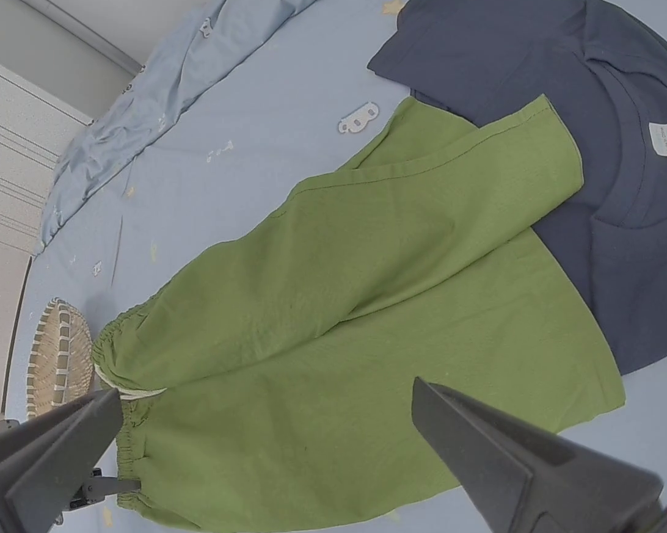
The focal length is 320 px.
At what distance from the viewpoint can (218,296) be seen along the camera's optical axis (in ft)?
0.905

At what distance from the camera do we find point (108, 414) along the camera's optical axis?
72mm

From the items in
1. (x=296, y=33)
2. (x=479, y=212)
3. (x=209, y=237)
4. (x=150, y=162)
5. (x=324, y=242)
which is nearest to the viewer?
(x=479, y=212)

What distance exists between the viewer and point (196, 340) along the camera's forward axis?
0.265m

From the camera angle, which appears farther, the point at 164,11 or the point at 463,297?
the point at 164,11

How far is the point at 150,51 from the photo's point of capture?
1225 mm

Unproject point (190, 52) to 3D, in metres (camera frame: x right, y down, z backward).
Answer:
(-0.287, -0.460, -0.538)

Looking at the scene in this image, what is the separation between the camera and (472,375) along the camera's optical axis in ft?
0.699

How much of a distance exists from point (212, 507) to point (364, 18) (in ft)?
2.051

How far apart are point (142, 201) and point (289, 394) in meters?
0.495

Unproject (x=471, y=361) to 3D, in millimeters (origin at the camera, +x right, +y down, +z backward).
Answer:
(97, 66, -216)

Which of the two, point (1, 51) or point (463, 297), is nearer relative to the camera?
point (463, 297)

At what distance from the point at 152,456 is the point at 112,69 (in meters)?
1.748

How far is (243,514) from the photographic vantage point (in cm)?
23.6

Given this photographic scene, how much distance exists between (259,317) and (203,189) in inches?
11.19

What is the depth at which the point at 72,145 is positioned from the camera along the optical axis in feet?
3.193

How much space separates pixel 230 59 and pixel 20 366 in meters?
1.149

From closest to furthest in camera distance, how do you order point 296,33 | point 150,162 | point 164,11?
point 296,33 < point 150,162 < point 164,11

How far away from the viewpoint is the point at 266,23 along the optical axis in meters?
0.478

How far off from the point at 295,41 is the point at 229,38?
16.3cm

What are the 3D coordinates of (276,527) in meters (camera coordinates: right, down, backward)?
(-0.036, 0.225, -0.228)

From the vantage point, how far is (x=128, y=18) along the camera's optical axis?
1.029 m

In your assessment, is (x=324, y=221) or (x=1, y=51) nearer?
(x=324, y=221)
